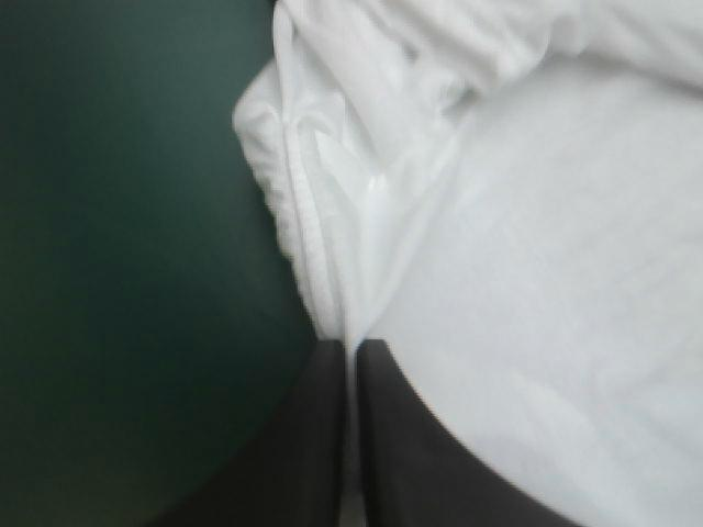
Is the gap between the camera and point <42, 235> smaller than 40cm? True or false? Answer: True
